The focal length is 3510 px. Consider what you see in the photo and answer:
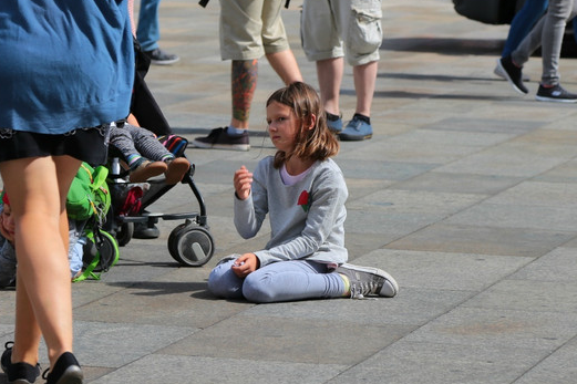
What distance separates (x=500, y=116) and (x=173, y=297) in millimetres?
10001

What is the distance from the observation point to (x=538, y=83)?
84.6ft

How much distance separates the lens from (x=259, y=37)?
19.5 metres

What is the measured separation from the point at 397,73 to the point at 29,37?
17.7 meters

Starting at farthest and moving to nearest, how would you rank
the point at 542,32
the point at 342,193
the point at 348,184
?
1. the point at 542,32
2. the point at 348,184
3. the point at 342,193

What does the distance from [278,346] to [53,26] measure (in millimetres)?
2032

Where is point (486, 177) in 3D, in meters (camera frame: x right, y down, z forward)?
(1.00, -0.07, 17.77)

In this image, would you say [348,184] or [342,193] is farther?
[348,184]

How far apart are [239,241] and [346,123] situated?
6.25 metres

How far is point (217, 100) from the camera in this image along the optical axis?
2330 centimetres

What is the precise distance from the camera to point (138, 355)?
1083cm

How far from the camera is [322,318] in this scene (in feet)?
39.0

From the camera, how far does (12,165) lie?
31.0 ft

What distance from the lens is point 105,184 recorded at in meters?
13.3

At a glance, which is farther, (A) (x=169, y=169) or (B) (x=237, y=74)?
(B) (x=237, y=74)

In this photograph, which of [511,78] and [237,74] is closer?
[237,74]

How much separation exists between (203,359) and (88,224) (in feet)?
7.65

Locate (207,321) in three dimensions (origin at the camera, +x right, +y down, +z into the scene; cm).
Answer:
(-27, 43, 1178)

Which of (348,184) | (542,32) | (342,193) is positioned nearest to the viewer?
(342,193)

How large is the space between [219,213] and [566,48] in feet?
46.8

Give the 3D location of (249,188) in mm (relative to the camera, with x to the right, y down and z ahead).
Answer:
(-137, -12, 12447)

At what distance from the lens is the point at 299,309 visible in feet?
39.8

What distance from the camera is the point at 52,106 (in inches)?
367
